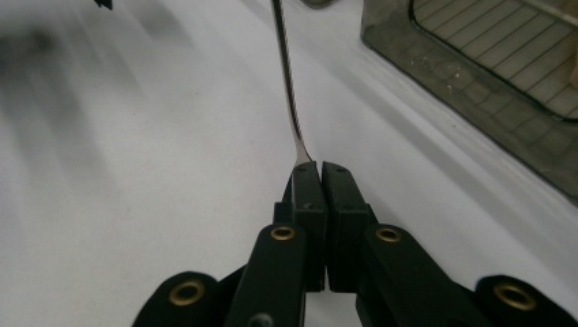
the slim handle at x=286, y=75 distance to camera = 172mm
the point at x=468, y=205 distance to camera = 130mm
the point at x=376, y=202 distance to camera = 135mm
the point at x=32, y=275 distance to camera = 139mm
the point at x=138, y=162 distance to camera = 160mm
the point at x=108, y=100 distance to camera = 184mm
